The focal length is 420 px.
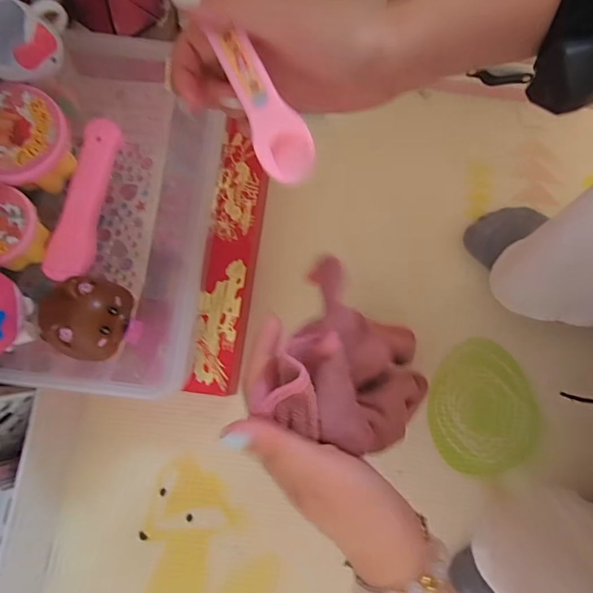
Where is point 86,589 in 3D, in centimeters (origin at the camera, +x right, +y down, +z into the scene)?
(-19.7, 27.4, 39.2)

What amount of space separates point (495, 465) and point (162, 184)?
0.42 metres

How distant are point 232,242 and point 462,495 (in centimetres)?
33.7

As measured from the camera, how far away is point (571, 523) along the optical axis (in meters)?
0.30

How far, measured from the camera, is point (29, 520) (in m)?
0.37

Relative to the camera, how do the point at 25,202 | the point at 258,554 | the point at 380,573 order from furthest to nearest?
the point at 258,554
the point at 25,202
the point at 380,573

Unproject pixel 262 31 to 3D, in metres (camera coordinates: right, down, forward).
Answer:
(-0.016, -0.126, 0.200)

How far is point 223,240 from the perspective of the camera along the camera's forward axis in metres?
0.38

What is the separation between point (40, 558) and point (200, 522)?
142 mm

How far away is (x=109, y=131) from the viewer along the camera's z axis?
314 millimetres

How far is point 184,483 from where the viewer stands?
1.341 ft

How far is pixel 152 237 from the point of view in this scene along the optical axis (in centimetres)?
36.4

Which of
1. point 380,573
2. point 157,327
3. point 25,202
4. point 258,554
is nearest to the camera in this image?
point 380,573

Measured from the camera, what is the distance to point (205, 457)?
0.41 m

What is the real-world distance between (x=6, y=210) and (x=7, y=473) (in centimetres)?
21.8

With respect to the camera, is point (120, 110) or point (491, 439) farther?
point (491, 439)

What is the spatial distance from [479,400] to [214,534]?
0.968 ft

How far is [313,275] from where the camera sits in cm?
31.7

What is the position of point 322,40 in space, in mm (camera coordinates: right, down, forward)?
(12, -123, 202)

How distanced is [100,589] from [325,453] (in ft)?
1.12

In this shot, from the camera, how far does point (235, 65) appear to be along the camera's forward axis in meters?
0.20

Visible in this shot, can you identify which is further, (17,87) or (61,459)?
(61,459)

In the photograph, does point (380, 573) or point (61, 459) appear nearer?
point (380, 573)
